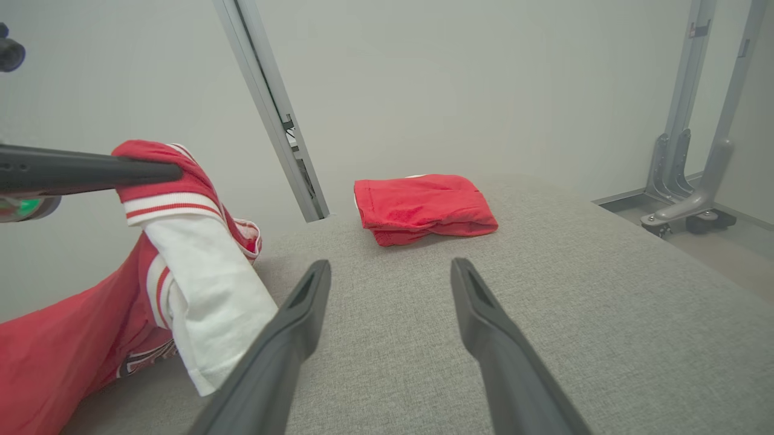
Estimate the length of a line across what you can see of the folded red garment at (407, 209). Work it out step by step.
Physical size ≈ 14.6 cm
Edges: (360, 214), (487, 203)
Apparent size = √((487 − 360)² + (214 − 203)²) = 127 px
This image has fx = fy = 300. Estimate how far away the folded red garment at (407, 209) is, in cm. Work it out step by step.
Depth = focal length × physical size ÷ apparent size = 300 × 14.6 ÷ 127 = 34.5 cm
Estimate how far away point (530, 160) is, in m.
0.820
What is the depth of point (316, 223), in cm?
47.7
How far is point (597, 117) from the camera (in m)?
0.782
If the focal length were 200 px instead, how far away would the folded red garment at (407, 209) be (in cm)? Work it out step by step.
Depth = focal length × physical size ÷ apparent size = 200 × 14.6 ÷ 127 = 23.0 cm
